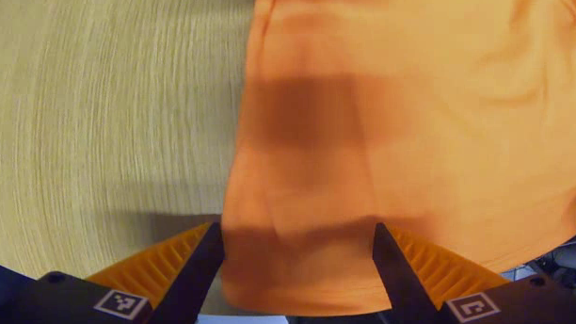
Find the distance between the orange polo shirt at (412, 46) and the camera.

Close to 15.3 cm.

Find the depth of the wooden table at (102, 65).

Its depth is about 16.0 cm.

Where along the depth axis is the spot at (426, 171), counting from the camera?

I'd say 15.1 cm.

